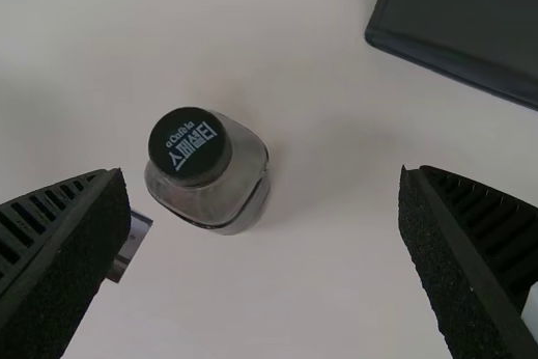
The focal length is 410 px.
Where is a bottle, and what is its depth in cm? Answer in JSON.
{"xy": [205, 171], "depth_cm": 19.6}
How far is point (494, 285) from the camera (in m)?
0.07
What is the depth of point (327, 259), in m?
0.34
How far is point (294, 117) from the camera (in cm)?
37.8
